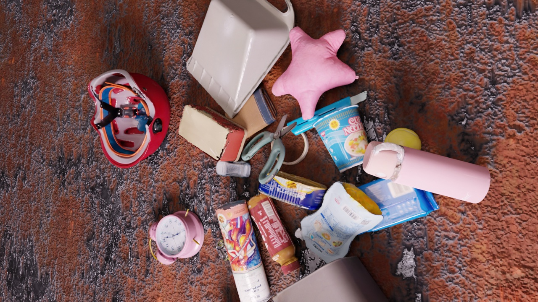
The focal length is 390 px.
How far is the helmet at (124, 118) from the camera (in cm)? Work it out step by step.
Endpoints: (122, 69), (122, 168)
Real span ≈ 25.2 cm
Span in pixels = 168 − 69 = 99 px
Distance from the camera = focal length × real span ÷ span in pixels = 390 × 25.2 ÷ 99 = 99.3 cm
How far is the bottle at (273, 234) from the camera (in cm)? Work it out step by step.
Endpoints: (254, 196), (291, 272)
Real span ≈ 18.2 cm
Span in pixels = √((291 − 254)² + (272 − 196)²) = 85 px
Distance from the camera = focal length × real span ÷ span in pixels = 390 × 18.2 ÷ 85 = 83.5 cm
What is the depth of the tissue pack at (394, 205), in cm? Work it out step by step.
Endpoints: (369, 230), (438, 208)
Real span ≈ 13.6 cm
Span in pixels = √((438 − 369)² + (230 − 208)²) = 72 px
Distance from the camera = focal length × real span ÷ span in pixels = 390 × 13.6 ÷ 72 = 73.7 cm
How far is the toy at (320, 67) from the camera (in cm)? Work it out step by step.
Endpoints: (304, 31), (304, 119)
Real span ≈ 18.3 cm
Span in pixels = 119 − 31 = 88 px
Distance from the camera = focal length × real span ÷ span in pixels = 390 × 18.3 ÷ 88 = 81.1 cm
